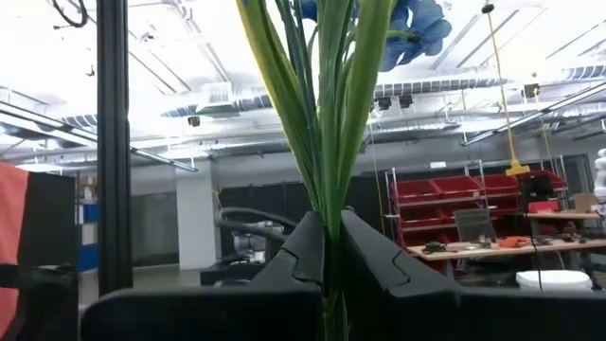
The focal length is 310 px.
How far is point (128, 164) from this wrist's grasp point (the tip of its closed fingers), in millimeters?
471

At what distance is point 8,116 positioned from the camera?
325.5cm

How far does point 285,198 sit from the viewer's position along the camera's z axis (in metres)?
4.55

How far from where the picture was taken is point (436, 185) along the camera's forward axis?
13.328 ft

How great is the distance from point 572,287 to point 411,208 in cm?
191.1

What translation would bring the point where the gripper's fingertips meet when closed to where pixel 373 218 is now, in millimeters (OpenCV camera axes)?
(959, 624, 4197)

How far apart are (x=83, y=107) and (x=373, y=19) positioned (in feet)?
14.08

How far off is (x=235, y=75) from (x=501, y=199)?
148.14 inches

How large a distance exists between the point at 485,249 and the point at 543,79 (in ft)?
8.19

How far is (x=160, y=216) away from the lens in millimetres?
4946

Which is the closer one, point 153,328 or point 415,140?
point 153,328

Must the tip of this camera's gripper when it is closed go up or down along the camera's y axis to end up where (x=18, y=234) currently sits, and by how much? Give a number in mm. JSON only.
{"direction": "down", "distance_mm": 387}

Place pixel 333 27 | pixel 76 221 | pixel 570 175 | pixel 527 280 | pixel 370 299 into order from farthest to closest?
pixel 570 175 > pixel 76 221 > pixel 527 280 > pixel 333 27 > pixel 370 299

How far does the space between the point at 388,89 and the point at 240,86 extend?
1.89 meters

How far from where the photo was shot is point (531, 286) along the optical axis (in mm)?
2225

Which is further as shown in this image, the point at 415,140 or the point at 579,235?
the point at 415,140

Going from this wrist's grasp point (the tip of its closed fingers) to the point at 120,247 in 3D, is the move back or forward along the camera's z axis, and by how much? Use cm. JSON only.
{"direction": "forward", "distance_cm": 34.1}

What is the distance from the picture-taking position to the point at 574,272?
7.535 ft

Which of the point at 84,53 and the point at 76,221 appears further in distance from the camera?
the point at 84,53

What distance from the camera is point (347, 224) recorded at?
0.09 metres

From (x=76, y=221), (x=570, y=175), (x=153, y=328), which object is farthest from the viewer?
(x=570, y=175)

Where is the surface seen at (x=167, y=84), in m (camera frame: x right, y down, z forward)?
(-1.661, -1.060, 3.677)

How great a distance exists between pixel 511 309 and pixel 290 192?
4.56m

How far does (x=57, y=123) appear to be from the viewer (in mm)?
3467

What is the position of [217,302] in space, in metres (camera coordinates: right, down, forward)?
(-0.010, 0.015, 0.035)

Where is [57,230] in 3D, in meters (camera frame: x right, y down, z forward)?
(-1.913, 0.449, 2.339)

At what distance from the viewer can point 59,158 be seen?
3856mm
